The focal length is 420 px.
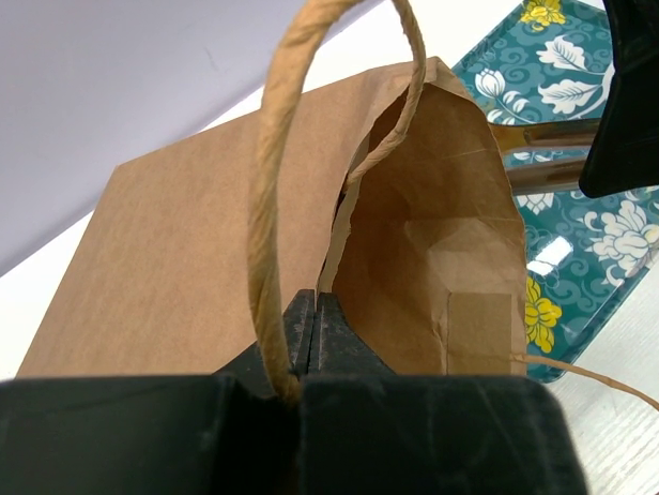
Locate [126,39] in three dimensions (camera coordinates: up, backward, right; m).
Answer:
(0.196, -0.394, -0.191)

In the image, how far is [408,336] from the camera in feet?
1.010

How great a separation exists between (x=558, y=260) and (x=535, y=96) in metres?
0.186

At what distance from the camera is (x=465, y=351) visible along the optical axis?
287 millimetres

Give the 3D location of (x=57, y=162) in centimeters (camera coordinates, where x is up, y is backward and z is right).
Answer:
(8.8, -43.5, -28.3)

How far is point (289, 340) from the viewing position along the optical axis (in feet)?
0.318

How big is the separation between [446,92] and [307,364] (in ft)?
0.530

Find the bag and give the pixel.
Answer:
[204,258]

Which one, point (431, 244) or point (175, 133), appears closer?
point (431, 244)

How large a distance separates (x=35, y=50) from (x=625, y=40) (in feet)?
1.384

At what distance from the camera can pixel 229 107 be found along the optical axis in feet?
1.702

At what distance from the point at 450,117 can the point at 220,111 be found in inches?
14.78

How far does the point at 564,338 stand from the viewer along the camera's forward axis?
332 mm

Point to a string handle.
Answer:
(270, 204)

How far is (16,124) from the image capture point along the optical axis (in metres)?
0.386

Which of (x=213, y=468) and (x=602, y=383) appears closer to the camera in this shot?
(x=213, y=468)

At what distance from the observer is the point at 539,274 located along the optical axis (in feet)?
1.170

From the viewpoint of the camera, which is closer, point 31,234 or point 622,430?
point 622,430

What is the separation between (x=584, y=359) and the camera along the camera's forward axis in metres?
0.324
